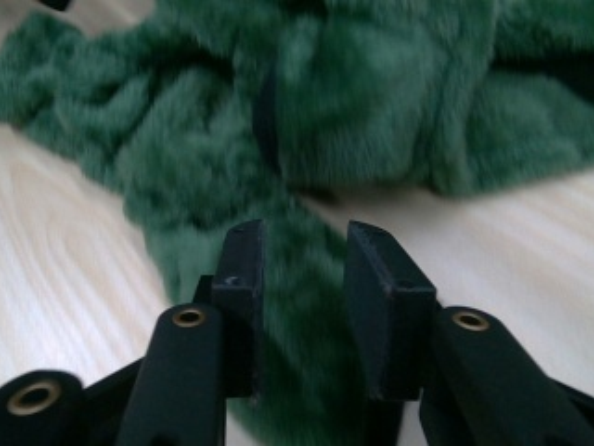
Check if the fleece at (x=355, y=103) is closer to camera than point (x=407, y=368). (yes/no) No.
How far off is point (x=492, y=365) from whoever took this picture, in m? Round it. Roughly 0.06 m from the viewpoint.
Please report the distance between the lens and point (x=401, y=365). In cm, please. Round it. Its depth is about 7 cm.
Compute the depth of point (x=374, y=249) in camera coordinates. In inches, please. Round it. Around 3 in.
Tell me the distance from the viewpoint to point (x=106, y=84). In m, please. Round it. Point (x=106, y=84) sits about 0.17 m away.
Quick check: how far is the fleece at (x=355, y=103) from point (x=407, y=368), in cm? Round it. Somewhere around 9 cm.
